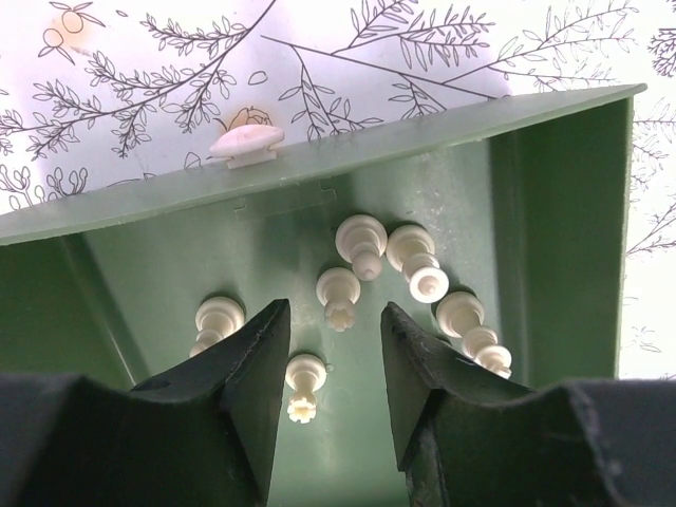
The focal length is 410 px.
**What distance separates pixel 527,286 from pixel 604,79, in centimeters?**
8.1 cm

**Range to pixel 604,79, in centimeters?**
14.6 cm

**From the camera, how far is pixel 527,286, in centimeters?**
16.6 cm

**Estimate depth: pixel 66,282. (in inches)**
6.3 in

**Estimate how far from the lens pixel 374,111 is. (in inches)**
5.8 in

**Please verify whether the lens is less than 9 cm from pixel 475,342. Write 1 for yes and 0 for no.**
0

